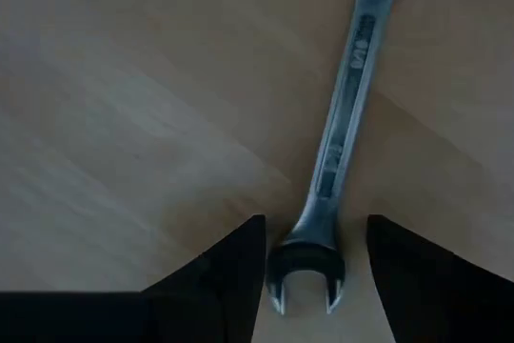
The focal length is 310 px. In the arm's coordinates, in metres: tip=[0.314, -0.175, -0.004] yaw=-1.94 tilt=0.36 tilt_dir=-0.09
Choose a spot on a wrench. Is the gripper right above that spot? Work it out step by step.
Wrench: pixel (336, 163)
Going straight down, the gripper lands at: (316, 225)
Error right in the picture ≈ 0.007 m
Error up in the picture ≈ 0.022 m
Picture right, in the arm's axes = (cos(yaw), sin(yaw)) = (cos(-1.94), sin(-1.94)) = (-0.361, -0.933)
Picture up, in the arm's axes = (-sin(yaw), cos(yaw)) = (0.933, -0.361)
Move = error right × picture right + error up × picture up = 0.007 × (-0.361, -0.933) + 0.022 × (0.933, -0.361) = (0.018, -0.014) m
New position = tip + move = (0.314, -0.175) + (0.018, -0.014) = (0.332, -0.189) m
Length of the move = √(0.018² + (-0.014)²) = 0.023 m
Lined up (within 0.02 m)? 0.023 ≥ 0.02, so no
